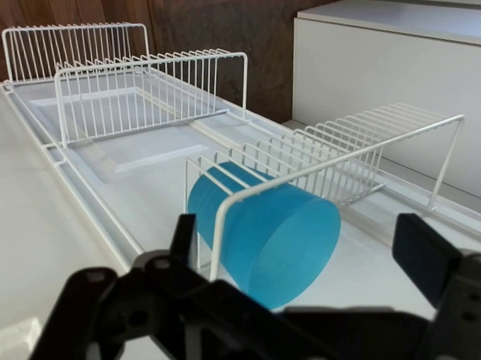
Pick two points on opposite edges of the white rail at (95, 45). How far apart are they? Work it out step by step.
Physical size ≈ 32.2 cm
Edges: (5, 57), (147, 39)
Size in the image = √((147 − 5)² + (57 − 39)²) = 143 px
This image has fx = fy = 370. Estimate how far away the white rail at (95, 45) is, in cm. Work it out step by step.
Depth = focal length × physical size / size in the image = 370 × 32.2 / 143 = 83.3 cm
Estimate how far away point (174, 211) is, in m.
0.395
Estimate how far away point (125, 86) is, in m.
0.782
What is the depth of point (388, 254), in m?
0.352
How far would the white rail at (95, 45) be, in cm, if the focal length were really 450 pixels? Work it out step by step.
Depth = focal length × physical size / size in the image = 450 × 32.2 / 143 = 101.3 cm
